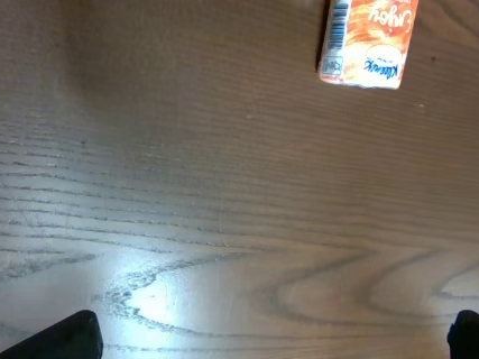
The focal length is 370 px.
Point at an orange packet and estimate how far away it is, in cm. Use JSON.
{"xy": [370, 24], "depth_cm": 22.0}
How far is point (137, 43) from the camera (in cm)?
20.3
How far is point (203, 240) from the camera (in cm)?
25.8
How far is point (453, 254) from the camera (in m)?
0.379
